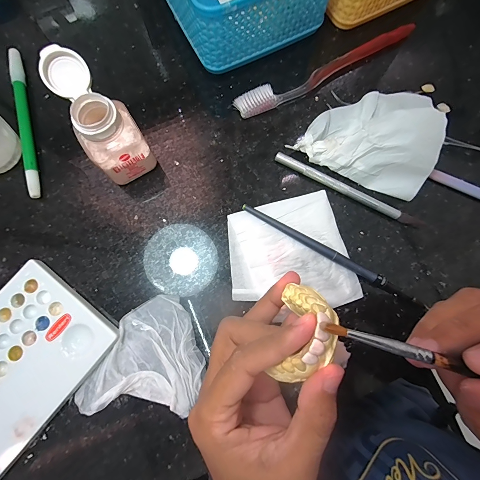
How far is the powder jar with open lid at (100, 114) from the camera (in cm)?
21.0
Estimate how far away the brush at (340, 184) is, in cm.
23.9
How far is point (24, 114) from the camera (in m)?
0.24
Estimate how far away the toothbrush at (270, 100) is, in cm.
25.7
